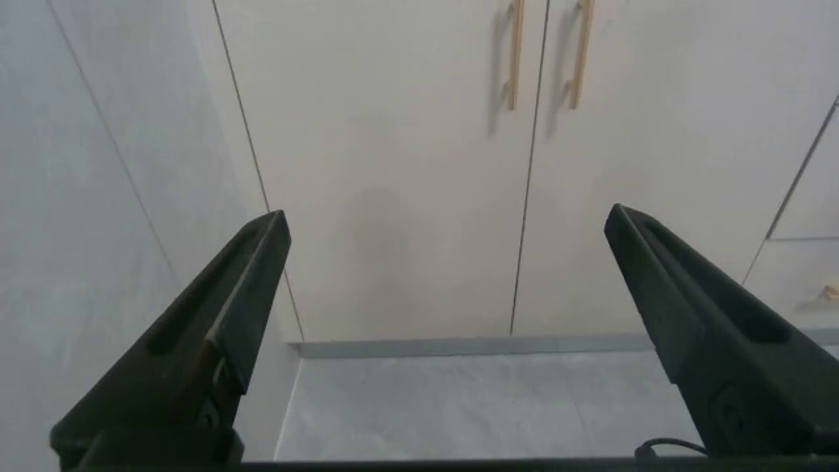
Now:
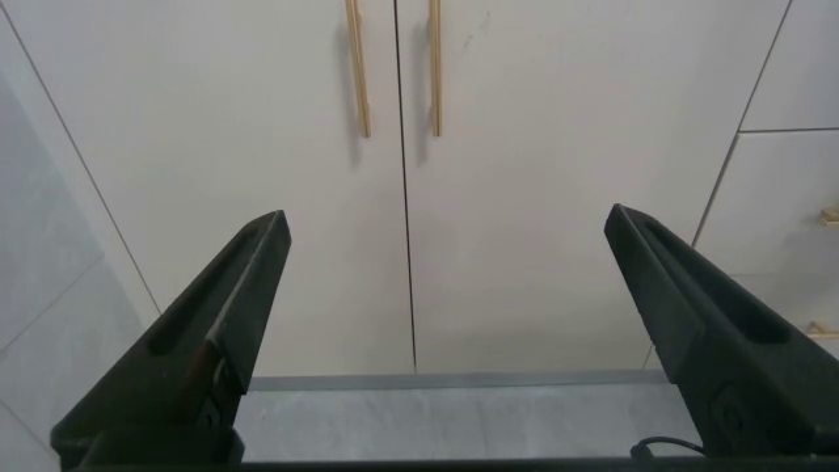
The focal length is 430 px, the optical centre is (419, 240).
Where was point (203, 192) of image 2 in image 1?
[350, 161]
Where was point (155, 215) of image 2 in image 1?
[300, 184]
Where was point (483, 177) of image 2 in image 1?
[600, 148]
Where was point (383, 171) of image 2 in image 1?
[514, 141]
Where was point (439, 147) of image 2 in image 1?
[568, 122]
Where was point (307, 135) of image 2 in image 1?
[453, 109]
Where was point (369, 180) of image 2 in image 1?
[500, 150]
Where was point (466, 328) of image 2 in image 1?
[562, 291]
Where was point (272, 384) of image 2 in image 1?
[367, 349]
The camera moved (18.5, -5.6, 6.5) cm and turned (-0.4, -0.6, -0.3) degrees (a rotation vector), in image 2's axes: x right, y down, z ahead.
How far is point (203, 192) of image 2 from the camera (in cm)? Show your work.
Same point in image 1: (350, 161)
Lens distortion: small
Without the rotation = (350, 161) rotated by (0.4, 0.6, 0.3) degrees = (355, 158)
Shift in x = 355 - 203 = 152 px
Pixels from centre = 355 - 419 = -64 px
Depth = (focal length · move right - pixels from centre · move ahead) / shift = (430 · 18.5 - (-64) · 6.5) / 152 = (7955 - (-416)) / 152 = 8371 / 152 = 55.1 cm
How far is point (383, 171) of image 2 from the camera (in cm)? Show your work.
Same point in image 1: (514, 141)
Lens distortion: small
Without the rotation = (514, 141) rotated by (0.4, 0.6, 0.3) degrees = (519, 138)
Shift in x = 519 - 383 = 136 px
Pixels from centre = 519 - 419 = 100 px
Depth = (focal length · move right - pixels from centre · move ahead) / shift = (430 · 18.5 - 100 · 6.5) / 136 = (7955 - 650) / 136 = 7305 / 136 = 53.7 cm
